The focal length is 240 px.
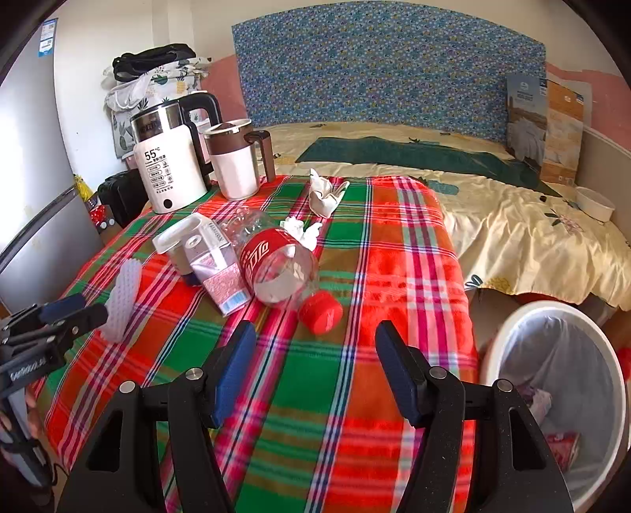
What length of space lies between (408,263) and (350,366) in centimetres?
13.1

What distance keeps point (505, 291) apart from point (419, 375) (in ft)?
2.073

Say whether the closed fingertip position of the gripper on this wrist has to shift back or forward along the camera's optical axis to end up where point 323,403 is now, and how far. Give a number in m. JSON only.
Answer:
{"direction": "forward", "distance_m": 0.020}

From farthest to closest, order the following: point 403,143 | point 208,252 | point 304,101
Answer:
point 304,101
point 403,143
point 208,252

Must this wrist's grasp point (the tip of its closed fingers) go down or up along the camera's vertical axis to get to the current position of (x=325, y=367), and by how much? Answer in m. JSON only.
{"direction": "down", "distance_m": 0.039}

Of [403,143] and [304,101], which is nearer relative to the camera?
[403,143]

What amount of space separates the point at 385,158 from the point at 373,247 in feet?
2.137

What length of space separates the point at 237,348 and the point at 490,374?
0.183 meters

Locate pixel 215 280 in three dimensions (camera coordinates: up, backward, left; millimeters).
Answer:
(-12, -187, 80)

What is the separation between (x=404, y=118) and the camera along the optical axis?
113.5 centimetres

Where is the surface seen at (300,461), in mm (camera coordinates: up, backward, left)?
(-124, -117, 8)

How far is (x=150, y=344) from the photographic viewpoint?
0.191 metres

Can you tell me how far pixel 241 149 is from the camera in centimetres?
35.1

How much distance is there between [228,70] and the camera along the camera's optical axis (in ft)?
3.781

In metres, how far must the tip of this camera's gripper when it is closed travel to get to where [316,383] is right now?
0.058

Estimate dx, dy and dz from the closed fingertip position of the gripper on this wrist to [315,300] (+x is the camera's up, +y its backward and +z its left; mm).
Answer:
(12, -41, 0)

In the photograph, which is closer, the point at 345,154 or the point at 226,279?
the point at 226,279

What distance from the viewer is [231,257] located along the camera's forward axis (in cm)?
18.8

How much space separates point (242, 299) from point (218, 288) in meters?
0.031

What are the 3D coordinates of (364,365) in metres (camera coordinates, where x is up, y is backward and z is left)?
(-0.074, -0.168, -0.038)

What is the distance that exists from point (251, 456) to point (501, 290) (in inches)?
26.06

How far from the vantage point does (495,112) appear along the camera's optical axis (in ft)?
2.896

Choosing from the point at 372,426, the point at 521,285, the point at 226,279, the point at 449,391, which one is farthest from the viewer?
the point at 521,285

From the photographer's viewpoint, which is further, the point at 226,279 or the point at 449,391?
the point at 226,279

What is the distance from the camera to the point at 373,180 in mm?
439

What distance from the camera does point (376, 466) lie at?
10.9 cm

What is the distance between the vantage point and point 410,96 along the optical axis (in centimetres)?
103.3
